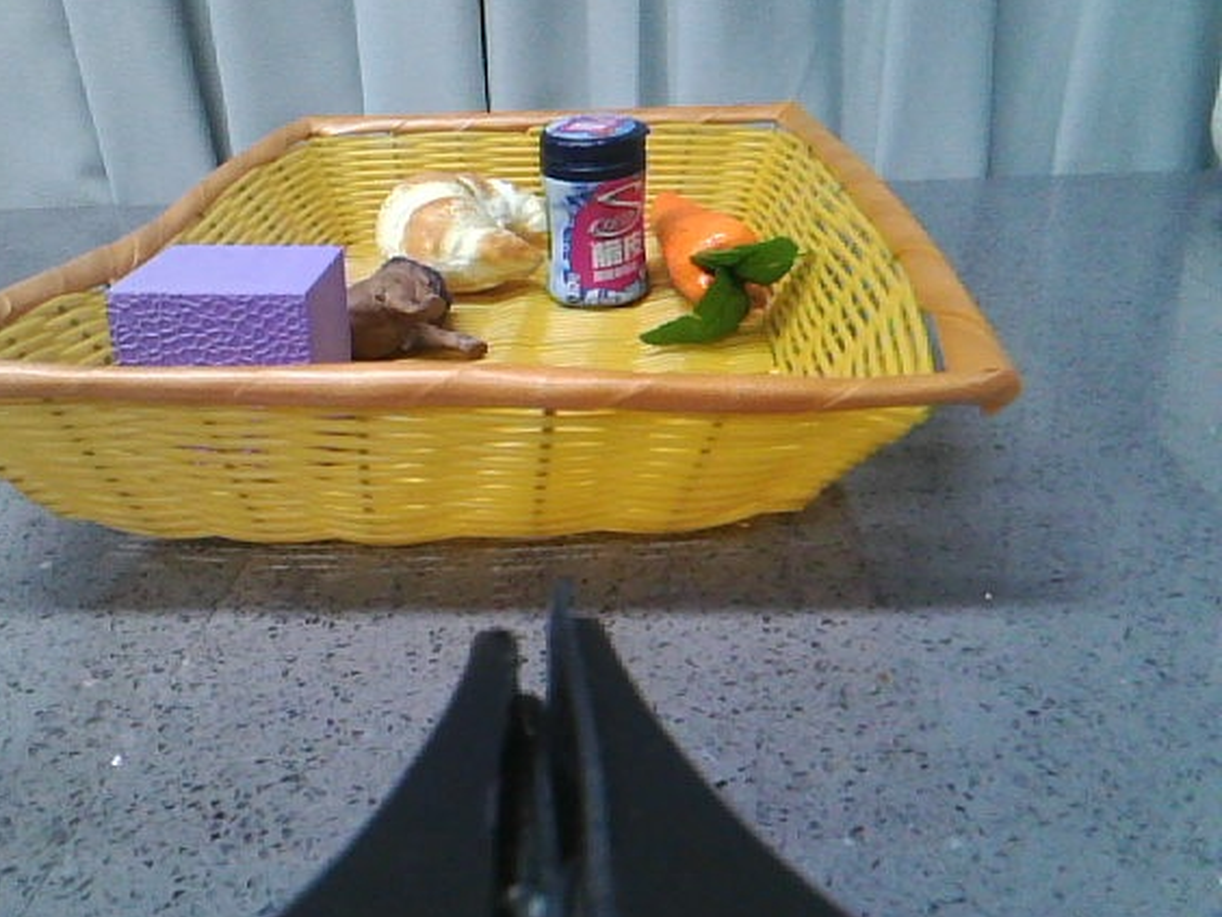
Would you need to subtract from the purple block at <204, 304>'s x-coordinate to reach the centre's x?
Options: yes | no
no

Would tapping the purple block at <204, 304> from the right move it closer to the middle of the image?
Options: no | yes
no

